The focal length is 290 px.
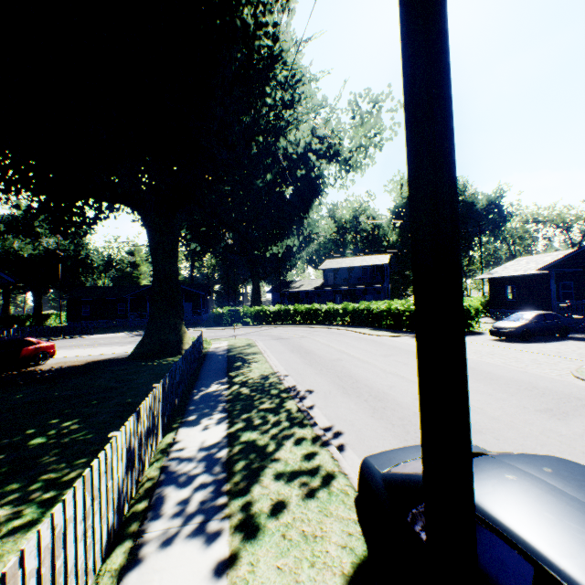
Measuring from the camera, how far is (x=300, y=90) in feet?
43.7

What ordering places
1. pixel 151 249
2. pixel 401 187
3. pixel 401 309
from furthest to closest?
pixel 401 187
pixel 401 309
pixel 151 249

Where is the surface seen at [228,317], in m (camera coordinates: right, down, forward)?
(-8.06, 3.19, 37.12)

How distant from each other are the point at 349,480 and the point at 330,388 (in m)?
5.27

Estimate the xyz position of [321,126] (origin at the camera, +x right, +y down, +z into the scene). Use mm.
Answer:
(1347, -7763, 13688)

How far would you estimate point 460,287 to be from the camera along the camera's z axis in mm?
1306

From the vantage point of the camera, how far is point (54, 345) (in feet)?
56.0

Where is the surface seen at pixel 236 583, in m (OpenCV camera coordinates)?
(-0.60, 3.09, 3.11)

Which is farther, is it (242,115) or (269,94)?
(242,115)

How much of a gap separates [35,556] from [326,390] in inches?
322

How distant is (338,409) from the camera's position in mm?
8133

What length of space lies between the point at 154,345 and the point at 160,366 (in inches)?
114

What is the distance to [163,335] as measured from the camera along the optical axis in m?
17.4

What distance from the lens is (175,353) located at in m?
17.5

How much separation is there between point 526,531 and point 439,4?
9.52 feet

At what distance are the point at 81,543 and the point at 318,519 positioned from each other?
274 cm

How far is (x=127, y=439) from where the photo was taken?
4.47m

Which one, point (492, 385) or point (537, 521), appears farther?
point (492, 385)

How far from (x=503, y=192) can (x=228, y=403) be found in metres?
95.8

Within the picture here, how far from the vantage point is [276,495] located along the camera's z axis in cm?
447

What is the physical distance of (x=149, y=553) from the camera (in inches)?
139

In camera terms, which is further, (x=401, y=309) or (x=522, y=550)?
(x=401, y=309)

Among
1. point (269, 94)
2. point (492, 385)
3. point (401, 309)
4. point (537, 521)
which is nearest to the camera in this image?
point (537, 521)
